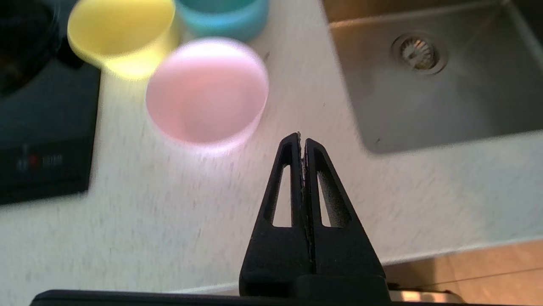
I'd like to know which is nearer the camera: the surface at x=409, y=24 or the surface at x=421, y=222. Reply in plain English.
I'd say the surface at x=421, y=222.

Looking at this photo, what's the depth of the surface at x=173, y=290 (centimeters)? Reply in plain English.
It's 24.5 centimeters away.

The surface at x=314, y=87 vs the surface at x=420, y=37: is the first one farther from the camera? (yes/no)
no

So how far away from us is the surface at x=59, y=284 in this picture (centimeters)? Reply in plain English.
Close to 25.1 centimeters.

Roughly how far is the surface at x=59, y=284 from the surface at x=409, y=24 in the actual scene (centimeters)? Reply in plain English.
Around 71.8 centimeters, point to point.

